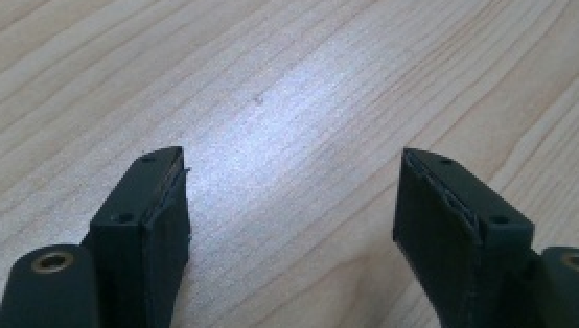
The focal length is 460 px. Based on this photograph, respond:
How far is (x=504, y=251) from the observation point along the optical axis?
7.4cm

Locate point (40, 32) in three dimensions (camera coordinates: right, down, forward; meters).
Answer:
(-0.073, -0.038, 0.130)

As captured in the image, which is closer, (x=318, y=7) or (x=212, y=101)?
(x=212, y=101)

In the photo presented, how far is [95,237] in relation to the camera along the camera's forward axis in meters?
0.07

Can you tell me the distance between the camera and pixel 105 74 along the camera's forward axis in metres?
0.13

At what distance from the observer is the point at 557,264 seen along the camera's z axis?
7.2 centimetres

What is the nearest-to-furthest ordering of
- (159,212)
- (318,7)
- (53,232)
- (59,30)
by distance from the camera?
1. (159,212)
2. (53,232)
3. (59,30)
4. (318,7)

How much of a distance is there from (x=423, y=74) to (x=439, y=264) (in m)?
0.08

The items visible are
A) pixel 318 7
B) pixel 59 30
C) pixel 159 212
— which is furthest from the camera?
pixel 318 7

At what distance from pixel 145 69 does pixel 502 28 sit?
0.415 ft

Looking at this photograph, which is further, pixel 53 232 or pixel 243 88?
pixel 243 88

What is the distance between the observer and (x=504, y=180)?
142 mm

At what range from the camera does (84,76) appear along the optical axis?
127mm

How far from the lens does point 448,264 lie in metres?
0.08

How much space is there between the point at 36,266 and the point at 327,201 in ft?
0.25

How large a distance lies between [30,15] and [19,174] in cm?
5.1

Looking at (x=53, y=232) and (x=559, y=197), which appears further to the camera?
(x=559, y=197)

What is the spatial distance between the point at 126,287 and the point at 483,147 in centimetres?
11.7

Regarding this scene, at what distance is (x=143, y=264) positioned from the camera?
0.07 m

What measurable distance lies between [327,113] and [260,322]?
0.211 ft

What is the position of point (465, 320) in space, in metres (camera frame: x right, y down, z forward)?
(0.030, 0.027, 0.078)

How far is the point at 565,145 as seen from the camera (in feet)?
0.50

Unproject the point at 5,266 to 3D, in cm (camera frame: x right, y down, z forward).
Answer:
(-6.7, 2.4, 10.2)
